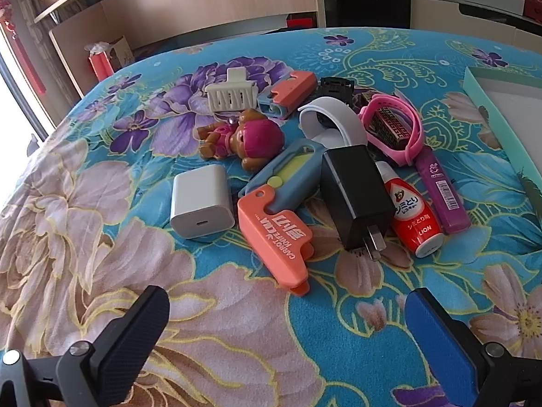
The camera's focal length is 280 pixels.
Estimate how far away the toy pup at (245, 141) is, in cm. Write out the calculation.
Physical size: about 6.4 cm
Opposite edges: (203, 158), (280, 129)
Apparent size = sqrt((280 - 203)^2 + (158 - 129)^2) = 82 px
Distance from the camera = focal length * physical size / apparent size = 280 * 6.4 / 82 = 21.9 cm
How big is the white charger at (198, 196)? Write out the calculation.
Physical size: about 4.8 cm
Opposite edges: (193, 169), (205, 235)
Apparent size = sqrt((205 - 193)^2 + (235 - 169)^2) = 67 px
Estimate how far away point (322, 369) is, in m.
0.128
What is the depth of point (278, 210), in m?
0.176
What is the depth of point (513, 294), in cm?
12.9
